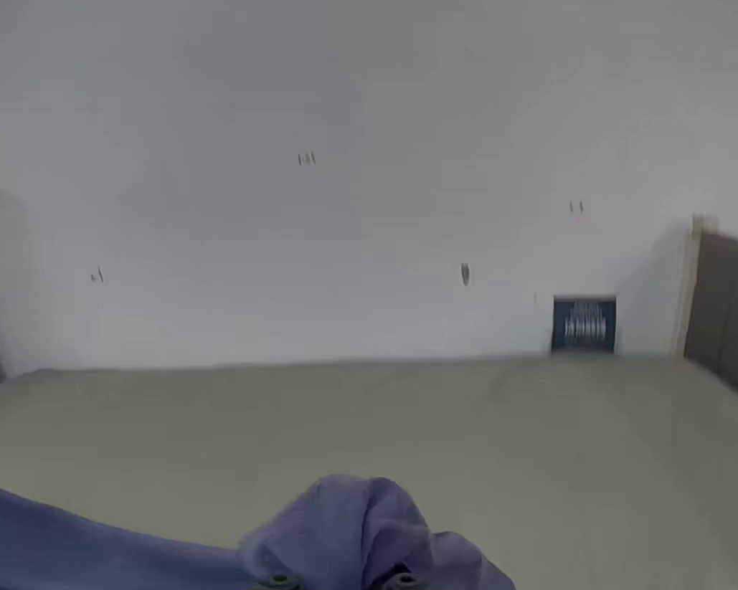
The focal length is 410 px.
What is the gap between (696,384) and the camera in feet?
2.161

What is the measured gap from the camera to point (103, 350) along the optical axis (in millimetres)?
1048

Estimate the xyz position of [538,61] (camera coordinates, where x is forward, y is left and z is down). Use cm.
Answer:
(80.4, -38.3, -55.1)

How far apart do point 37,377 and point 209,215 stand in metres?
0.785

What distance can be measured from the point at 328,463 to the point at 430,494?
16.2 centimetres

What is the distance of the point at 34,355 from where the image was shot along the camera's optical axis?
1.077 m

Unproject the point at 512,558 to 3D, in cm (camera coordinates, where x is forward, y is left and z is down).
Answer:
(35.5, -16.0, 27.5)

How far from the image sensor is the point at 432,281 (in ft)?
3.109

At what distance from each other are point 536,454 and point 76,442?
2.736ft

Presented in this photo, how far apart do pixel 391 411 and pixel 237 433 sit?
273mm

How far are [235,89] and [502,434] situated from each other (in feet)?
3.002

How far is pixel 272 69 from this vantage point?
848 mm

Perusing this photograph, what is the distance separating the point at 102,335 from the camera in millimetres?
1037

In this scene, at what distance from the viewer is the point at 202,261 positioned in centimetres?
96.8

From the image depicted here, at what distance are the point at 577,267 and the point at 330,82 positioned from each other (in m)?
0.709

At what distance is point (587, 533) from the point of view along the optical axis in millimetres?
371

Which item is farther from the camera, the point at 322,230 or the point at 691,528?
the point at 322,230

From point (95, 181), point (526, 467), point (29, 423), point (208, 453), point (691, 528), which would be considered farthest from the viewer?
point (95, 181)

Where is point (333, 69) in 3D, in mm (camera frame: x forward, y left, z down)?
(844, 73, -513)

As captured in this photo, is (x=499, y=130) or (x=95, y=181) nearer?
(x=499, y=130)

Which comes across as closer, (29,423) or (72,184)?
(29,423)

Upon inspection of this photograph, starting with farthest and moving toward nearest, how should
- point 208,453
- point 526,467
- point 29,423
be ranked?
point 29,423
point 208,453
point 526,467

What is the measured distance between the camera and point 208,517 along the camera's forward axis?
44.4cm
